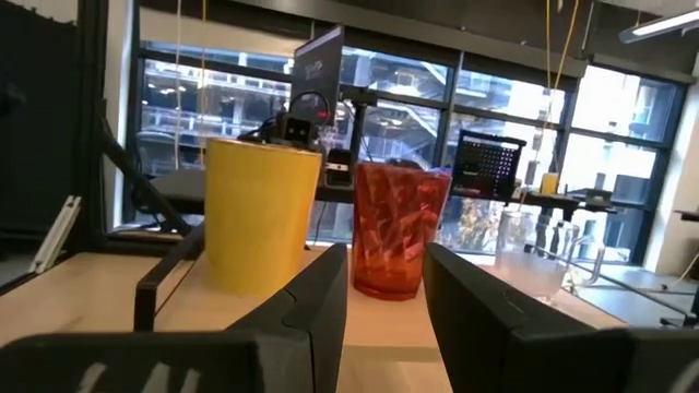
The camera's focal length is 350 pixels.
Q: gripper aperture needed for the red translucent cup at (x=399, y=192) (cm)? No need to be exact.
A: 7 centimetres
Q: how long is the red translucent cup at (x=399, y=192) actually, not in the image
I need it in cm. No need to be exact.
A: 12 centimetres
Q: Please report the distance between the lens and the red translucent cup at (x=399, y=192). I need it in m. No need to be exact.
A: 0.30 metres
